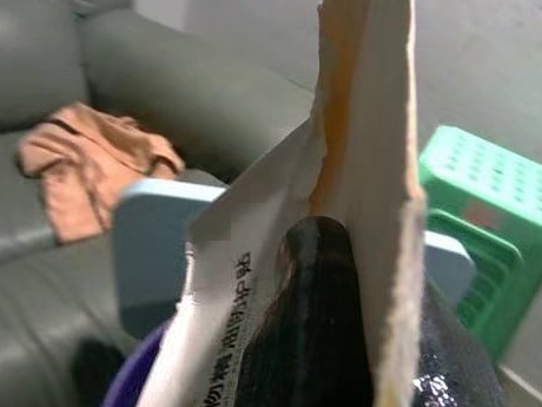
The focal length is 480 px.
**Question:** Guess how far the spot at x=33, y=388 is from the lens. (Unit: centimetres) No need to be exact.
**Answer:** Approx. 51 centimetres

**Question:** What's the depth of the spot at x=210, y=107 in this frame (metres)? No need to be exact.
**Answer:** Approx. 0.84 metres

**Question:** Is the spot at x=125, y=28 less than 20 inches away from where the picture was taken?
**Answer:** Nope

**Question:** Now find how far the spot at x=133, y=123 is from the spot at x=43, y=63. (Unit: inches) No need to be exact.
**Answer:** Approx. 8 inches

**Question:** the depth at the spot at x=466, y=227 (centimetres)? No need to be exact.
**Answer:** Approx. 73 centimetres

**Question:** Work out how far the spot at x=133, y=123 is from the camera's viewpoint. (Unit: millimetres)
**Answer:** Approx. 889 millimetres

